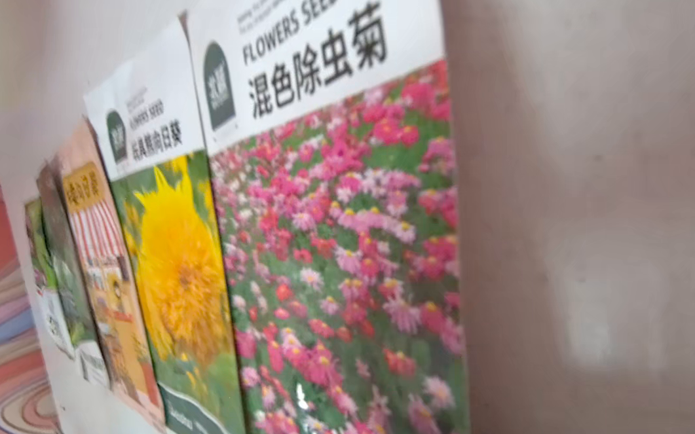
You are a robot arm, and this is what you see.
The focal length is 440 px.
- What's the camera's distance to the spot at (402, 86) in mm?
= 87
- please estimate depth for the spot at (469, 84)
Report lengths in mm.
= 80
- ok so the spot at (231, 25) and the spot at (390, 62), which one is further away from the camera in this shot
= spot at (231, 25)
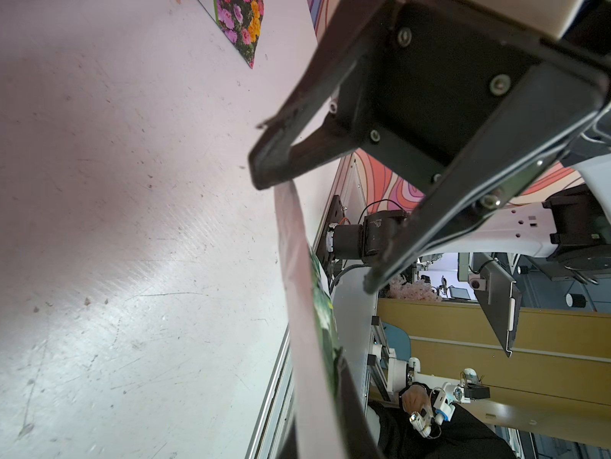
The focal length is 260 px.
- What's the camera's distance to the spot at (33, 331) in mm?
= 135
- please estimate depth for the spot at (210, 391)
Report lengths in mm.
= 231
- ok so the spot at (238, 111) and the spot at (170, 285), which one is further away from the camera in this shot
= spot at (238, 111)
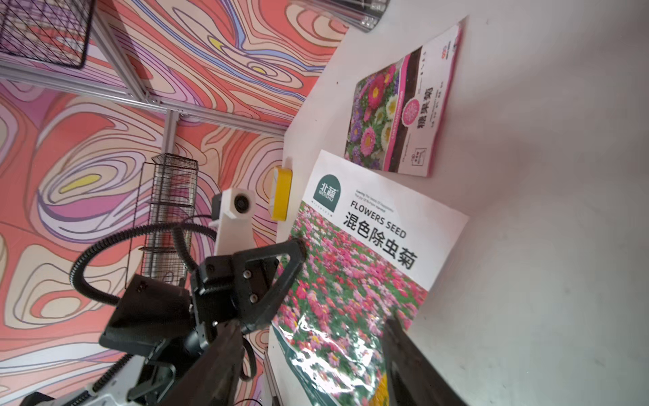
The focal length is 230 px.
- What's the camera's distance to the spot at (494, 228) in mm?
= 147
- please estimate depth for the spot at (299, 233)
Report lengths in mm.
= 204
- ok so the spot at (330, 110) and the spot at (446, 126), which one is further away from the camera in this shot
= spot at (330, 110)
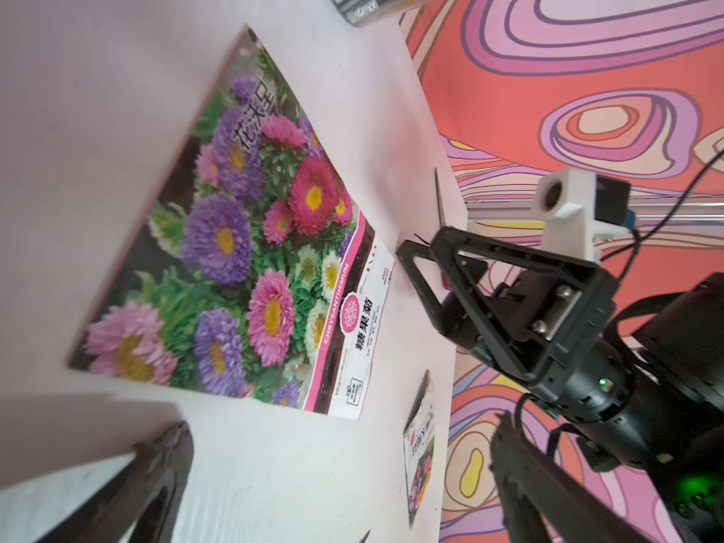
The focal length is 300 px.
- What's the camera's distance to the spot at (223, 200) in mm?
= 100
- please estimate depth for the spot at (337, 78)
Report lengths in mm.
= 159
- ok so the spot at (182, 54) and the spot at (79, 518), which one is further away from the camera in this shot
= spot at (182, 54)
